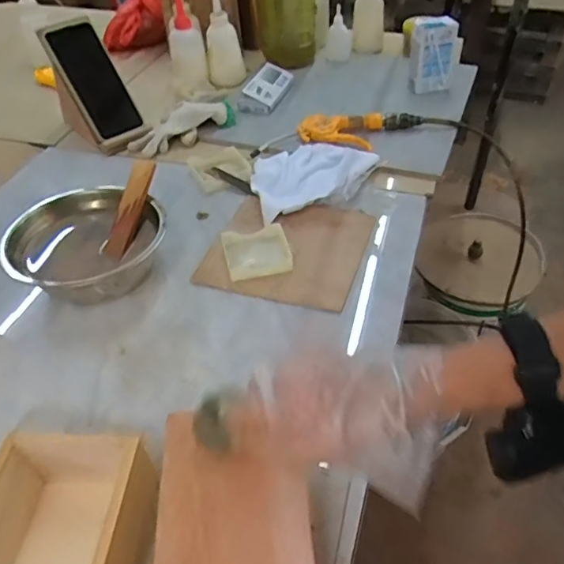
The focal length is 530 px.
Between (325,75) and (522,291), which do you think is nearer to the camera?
(325,75)

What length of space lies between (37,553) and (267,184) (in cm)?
50.8

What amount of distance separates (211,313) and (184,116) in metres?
0.418

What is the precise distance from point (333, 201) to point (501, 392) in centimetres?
42.2

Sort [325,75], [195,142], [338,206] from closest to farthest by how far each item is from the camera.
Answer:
[338,206], [195,142], [325,75]

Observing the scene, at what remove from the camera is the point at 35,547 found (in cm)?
41.3

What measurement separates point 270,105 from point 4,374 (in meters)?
0.597

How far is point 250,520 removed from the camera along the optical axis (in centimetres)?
33.3

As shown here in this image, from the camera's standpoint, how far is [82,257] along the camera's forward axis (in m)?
0.605

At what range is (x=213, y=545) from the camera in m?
0.327

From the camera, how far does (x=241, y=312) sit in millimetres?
585

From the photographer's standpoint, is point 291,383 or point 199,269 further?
point 199,269

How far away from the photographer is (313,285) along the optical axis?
0.613 m

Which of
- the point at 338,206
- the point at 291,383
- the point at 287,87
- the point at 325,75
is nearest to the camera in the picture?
the point at 291,383

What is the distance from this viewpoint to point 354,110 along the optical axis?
43.32 inches

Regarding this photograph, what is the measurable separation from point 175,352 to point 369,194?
0.360m

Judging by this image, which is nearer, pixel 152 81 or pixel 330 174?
pixel 330 174

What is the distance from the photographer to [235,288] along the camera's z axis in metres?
0.617

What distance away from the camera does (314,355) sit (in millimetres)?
537

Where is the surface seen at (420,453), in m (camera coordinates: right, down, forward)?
(0.084, 0.103, 0.309)

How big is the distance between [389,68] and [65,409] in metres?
0.828

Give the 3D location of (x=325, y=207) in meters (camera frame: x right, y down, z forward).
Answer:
(0.059, -0.098, 0.701)

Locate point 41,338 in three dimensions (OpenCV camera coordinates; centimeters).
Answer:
(-26.1, 6.2, 59.5)
